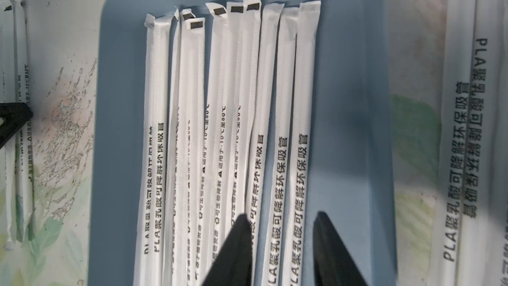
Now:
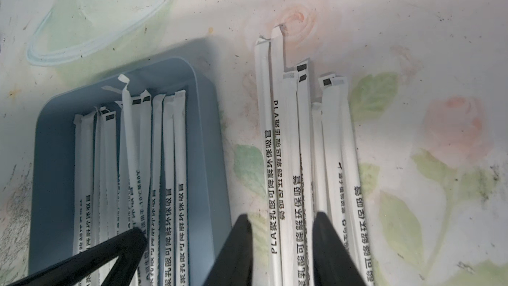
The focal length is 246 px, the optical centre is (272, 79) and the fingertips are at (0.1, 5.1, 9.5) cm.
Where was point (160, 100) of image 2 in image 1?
[277, 12]
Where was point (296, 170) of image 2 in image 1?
out of view
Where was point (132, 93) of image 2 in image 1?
out of view
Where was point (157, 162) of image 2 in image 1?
[266, 98]
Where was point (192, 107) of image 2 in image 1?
[330, 29]
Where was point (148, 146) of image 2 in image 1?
[252, 73]
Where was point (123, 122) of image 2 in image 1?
[218, 35]
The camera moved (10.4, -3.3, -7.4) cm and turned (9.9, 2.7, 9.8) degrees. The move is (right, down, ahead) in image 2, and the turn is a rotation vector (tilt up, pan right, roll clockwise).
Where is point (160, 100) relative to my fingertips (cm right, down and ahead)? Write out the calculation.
In image 1: (277, 12)
Lens distortion: small
Without the rotation = (277, 12) rotated by (-9.9, -2.7, -9.8) degrees = (258, 57)
Parallax in x = 258 - 160 = 98 px
Pixels from centre = 258 - 272 = -14 px
Depth = (focal length × move right - pixels from centre × move ahead) / parallax = (246 × 10.4 - (-14) × (-7.4)) / 98 = (2558.4 - 103.6) / 98 = 2454.8 / 98 = 25.0 cm
Right of the camera ≈ -11.5 cm
Down from the camera ≈ 1.9 cm
From the fingertips = (right, down, depth) - fingertips = (-11.5, 1.9, 25.0) - (0.1, 5.1, 9.5) = (-11.6, -3.2, 15.5) cm
Between the fingers? no
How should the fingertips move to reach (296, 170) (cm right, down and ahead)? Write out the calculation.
In image 1: out of view, so can't triangulate
Depth ≈ 20.1 cm
Right of the camera ≈ 2.0 cm
Down from the camera ≈ 6.9 cm
From the fingertips = (right, down, depth) - fingertips = (2.0, 6.9, 20.1) - (0.1, 5.1, 9.5) = (1.9, 1.8, 10.6) cm
Between the fingers? no
